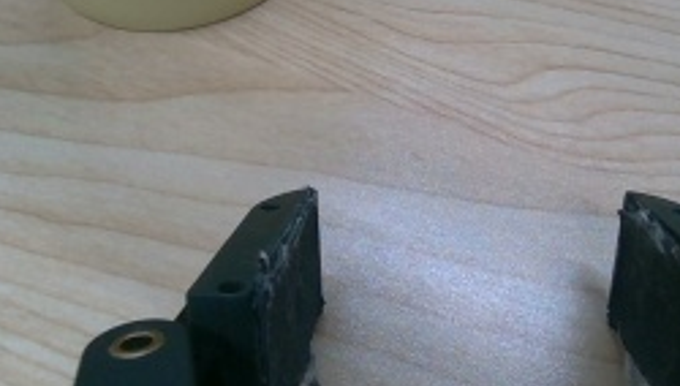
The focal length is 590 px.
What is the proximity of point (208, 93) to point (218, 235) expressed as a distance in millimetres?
37

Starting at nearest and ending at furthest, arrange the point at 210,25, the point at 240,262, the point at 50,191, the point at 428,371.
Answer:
the point at 240,262, the point at 428,371, the point at 50,191, the point at 210,25

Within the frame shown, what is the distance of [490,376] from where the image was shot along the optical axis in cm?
9.8

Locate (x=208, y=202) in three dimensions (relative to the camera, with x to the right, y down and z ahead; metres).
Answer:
(-0.026, 0.002, 0.124)

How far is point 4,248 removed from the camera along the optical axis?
123mm

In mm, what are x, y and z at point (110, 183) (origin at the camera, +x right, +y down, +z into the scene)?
(-46, -2, 129)

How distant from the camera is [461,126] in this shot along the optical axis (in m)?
0.126

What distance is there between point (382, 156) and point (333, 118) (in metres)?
0.015

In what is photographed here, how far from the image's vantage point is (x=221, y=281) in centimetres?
7.0

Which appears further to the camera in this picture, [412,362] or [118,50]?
[118,50]

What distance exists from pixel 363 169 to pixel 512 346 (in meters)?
0.047

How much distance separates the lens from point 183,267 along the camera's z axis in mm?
117

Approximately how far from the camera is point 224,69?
14.2 cm

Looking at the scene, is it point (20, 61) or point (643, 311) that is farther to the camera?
point (20, 61)

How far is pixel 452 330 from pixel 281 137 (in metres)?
0.056

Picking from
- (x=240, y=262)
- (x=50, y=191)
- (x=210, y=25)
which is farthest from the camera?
(x=210, y=25)

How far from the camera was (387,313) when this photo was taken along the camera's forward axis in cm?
10.7

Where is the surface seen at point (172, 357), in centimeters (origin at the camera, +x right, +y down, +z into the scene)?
(-1.7, 1.7, 6.4)

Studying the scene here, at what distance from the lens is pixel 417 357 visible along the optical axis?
10.2 cm

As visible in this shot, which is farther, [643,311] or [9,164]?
[9,164]

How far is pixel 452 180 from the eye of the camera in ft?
0.392

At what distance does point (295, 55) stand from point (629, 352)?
0.317 ft
